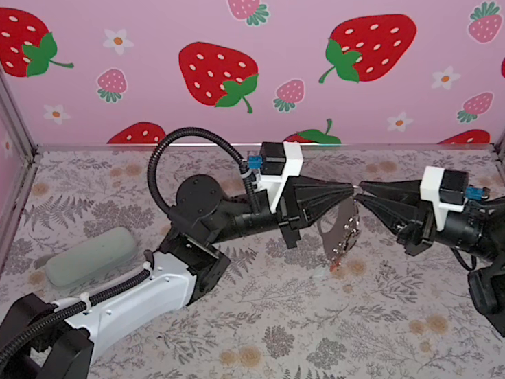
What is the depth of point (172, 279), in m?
0.596
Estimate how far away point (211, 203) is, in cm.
58.9
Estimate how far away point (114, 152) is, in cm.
124.2
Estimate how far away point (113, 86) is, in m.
1.149
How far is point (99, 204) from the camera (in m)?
1.135
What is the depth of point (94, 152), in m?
1.236
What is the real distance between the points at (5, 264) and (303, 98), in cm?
74.8
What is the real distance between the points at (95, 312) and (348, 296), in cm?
60.7
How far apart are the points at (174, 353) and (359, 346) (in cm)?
34.0
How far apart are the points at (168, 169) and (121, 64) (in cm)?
26.4
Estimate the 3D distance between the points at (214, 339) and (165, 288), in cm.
38.5
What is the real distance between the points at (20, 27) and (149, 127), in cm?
35.8
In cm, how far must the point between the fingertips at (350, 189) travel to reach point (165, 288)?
27.0
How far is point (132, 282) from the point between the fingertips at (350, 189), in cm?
30.3
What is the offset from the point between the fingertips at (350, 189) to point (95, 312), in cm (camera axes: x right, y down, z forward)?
-29.1, 12.7, -15.2
